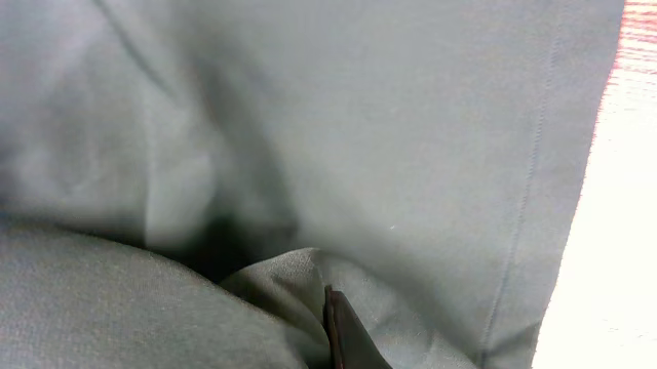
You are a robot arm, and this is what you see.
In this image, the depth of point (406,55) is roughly 14.1 centimetres.
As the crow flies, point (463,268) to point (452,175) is 4.1 centimetres.
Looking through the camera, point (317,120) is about 14.8 centimetres away.
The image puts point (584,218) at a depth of 13.9 centimetres.
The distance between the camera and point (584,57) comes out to 13.1 centimetres.
